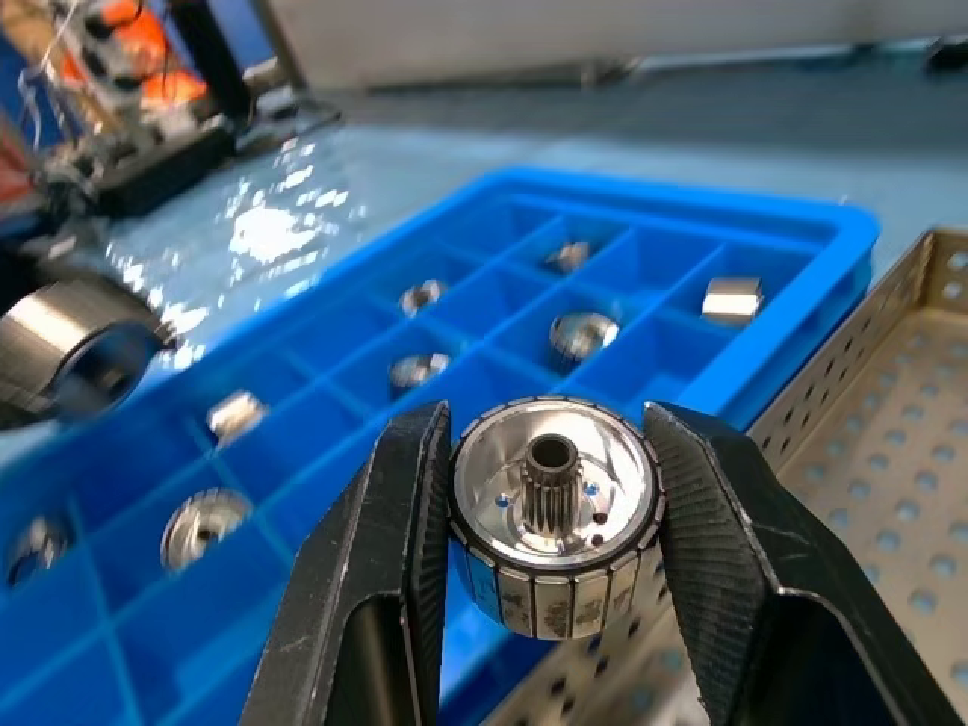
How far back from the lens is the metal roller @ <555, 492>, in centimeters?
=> 8.0 cm
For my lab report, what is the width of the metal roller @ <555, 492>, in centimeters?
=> 2.9 cm
